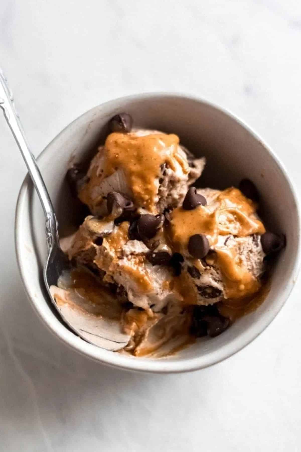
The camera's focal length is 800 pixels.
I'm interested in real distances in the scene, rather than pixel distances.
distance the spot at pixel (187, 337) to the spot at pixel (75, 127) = 10 centimetres
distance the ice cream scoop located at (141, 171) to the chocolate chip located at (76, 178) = 3 centimetres
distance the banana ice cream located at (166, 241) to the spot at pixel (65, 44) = 12 centimetres
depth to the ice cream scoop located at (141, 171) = 32 centimetres
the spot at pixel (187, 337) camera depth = 34 centimetres
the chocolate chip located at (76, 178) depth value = 34 centimetres
